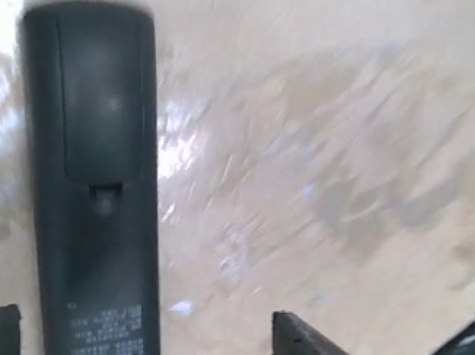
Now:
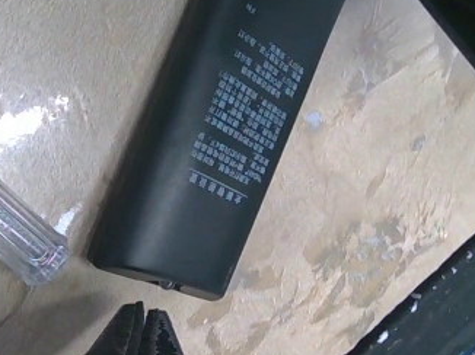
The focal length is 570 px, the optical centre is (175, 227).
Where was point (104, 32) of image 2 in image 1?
out of view
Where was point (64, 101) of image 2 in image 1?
out of view
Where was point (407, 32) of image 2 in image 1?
[276, 220]
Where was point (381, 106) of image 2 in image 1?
[260, 282]
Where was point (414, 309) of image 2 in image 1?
out of view
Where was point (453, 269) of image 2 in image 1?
out of view
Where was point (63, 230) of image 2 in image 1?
out of view
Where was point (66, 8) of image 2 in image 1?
out of view
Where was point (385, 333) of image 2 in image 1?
out of view
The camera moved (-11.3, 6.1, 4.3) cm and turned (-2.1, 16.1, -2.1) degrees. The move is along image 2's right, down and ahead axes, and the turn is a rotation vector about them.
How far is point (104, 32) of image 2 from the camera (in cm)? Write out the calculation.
Same point in image 1: out of view, so can't triangulate
Depth by eye ≈ 14.0 cm
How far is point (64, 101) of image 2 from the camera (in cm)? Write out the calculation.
Same point in image 1: out of view, so can't triangulate
Depth by eye ≈ 13.8 cm
